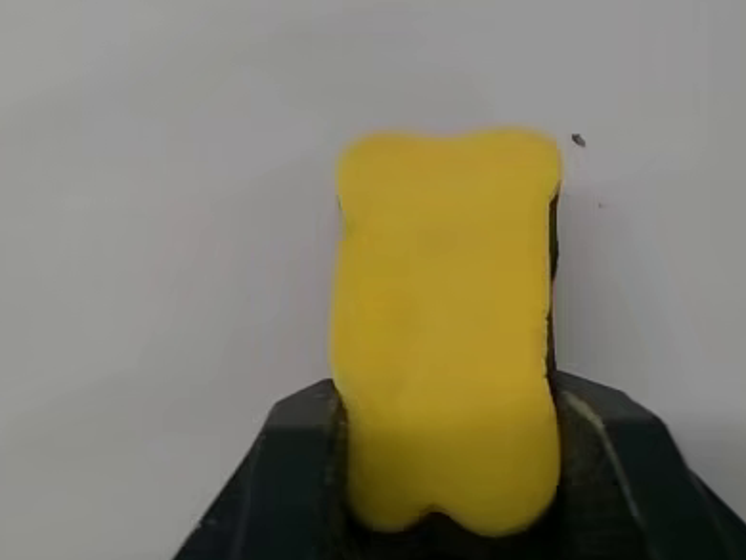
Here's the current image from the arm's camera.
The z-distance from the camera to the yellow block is 3.6 inches.
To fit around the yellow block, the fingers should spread 1.0 inches.
